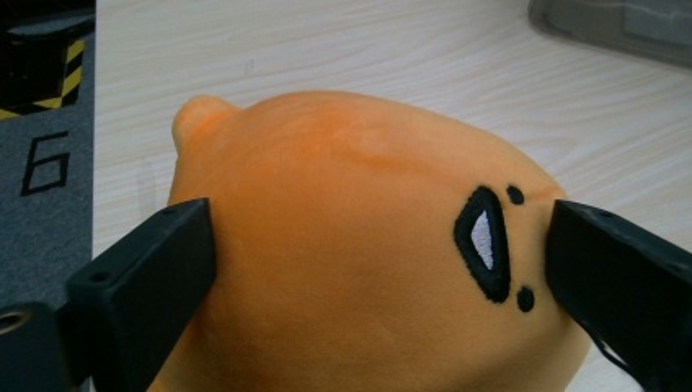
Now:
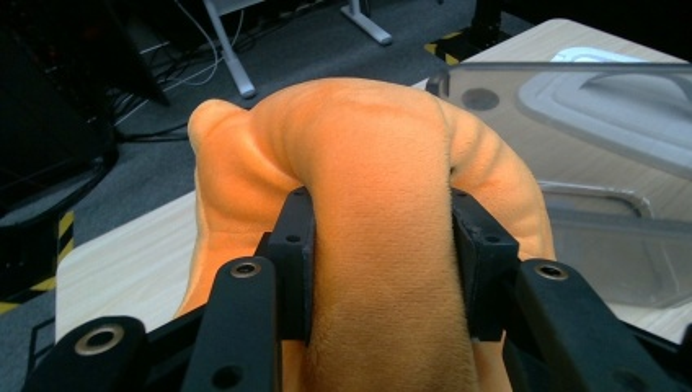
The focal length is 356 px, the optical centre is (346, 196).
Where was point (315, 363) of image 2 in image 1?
moved
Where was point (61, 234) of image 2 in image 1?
[69, 59]
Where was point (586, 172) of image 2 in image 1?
out of view
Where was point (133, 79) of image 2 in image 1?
out of view
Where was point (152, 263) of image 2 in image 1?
out of view
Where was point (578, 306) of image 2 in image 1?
on the gripper
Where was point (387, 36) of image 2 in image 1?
out of view
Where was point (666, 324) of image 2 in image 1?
out of view
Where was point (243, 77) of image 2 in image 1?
out of view
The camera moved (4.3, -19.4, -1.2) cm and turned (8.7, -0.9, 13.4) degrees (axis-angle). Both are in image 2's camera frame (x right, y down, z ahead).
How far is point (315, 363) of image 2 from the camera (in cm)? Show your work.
In image 1: it moved, so can't triangulate
Depth by eye ~ 7.9 cm
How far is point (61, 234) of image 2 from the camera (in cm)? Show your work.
In image 1: (69, 59)
Lens distortion: small
With the camera's turn undone = (69, 59) rotated by (-8.7, 0.9, -13.4) degrees = (69, 182)
Parallax in y = 182 - 234 = -52 px
Pixels from centre = 182 - 196 = -14 px
Depth = (focal length * move down - pixels from centre * move ahead) / parallax = (356 * (-19.4) - (-14) * (-1.2)) / (-52) = (-6906.4 - 16.8) / (-52) = -6923.2 / (-52) = 133.1 cm
